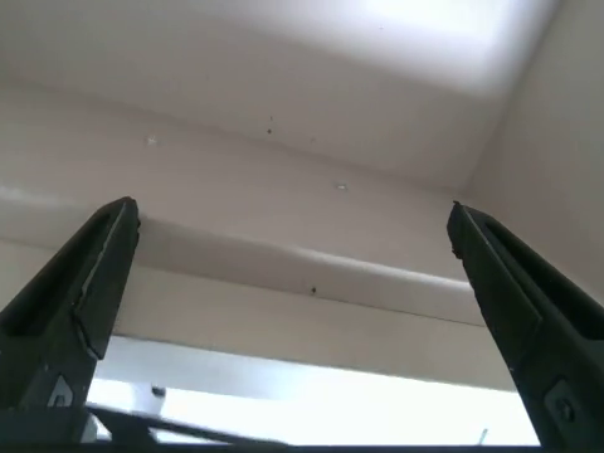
pixel [436, 184] rearward offset from pixel [570, 271]: 3.3 inches
pixel [67, 81] compared to pixel [454, 326], nearer: pixel [454, 326]
depth to pixel [67, 73]: 8.9 inches
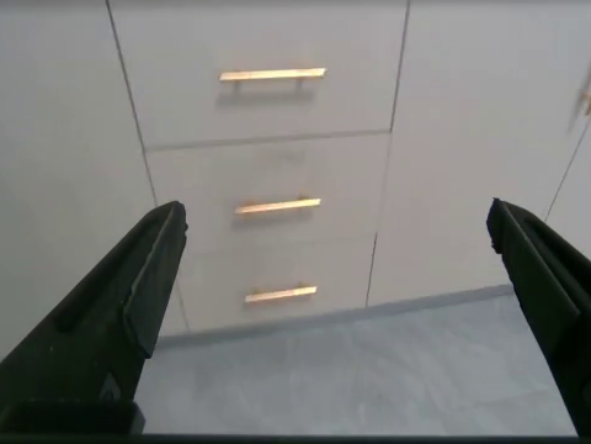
depth to pixel [415, 333]: 37.3 inches
